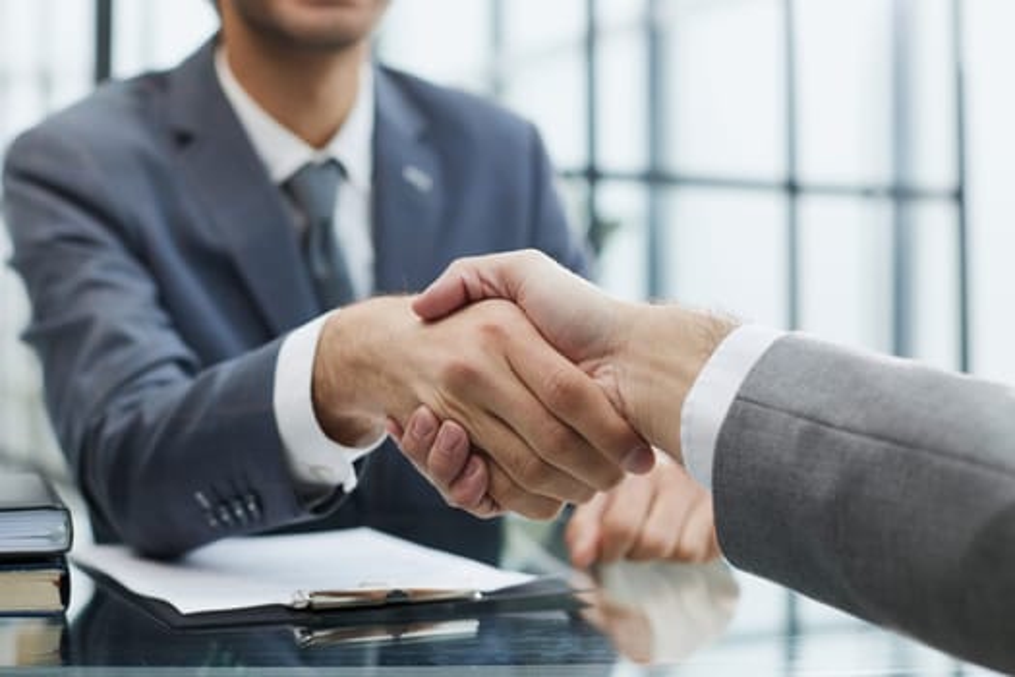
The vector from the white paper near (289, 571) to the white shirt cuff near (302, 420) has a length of 93 mm.
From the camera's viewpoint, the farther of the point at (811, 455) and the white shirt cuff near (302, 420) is the white shirt cuff near (302, 420).
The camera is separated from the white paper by 1296 mm.
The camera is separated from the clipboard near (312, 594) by 1178 mm.
